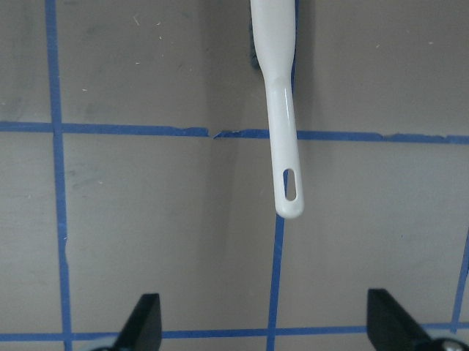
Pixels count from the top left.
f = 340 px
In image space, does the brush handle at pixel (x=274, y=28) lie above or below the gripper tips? above
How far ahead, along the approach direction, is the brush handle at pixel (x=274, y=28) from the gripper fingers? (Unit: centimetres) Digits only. 14.3
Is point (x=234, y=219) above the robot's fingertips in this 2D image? yes
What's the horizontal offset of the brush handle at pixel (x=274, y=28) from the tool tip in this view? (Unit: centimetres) 1.9 to the right
